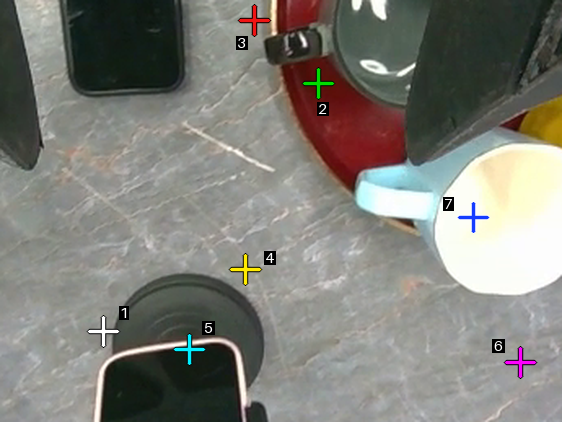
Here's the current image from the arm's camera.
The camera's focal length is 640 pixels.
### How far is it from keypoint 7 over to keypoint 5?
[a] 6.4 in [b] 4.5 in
[a]

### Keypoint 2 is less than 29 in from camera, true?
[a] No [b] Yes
[b]

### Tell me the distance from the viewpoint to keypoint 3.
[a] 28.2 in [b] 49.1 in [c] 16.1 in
[c]

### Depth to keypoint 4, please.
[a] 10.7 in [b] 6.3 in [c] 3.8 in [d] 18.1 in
[d]

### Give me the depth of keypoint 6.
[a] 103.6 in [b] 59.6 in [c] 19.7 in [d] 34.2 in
[c]

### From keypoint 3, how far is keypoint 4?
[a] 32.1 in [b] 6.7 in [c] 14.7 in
[b]

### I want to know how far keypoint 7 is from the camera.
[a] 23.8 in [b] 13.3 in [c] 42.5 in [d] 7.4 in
[b]

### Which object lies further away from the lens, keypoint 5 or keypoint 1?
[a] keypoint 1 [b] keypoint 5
[a]

